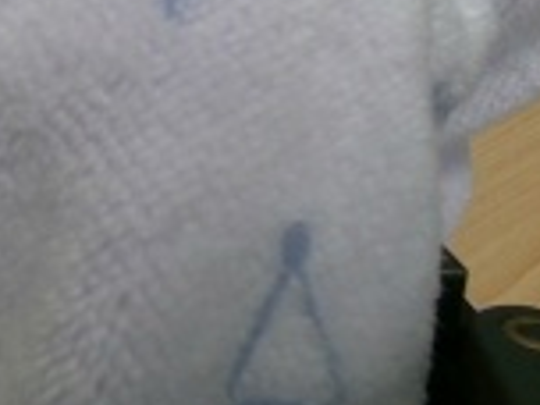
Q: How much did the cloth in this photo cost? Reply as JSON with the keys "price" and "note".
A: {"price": null, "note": "The price can't be told from the photo."}
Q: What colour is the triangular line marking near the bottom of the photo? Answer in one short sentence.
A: The triangular marking is blue.
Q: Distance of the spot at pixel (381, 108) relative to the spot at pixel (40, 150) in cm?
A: 3.0 centimeters
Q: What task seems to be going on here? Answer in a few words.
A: Probably handling a piece of cloth.
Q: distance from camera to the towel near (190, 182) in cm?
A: 6.4 centimeters
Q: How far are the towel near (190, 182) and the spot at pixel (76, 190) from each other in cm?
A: 1.0 centimeters
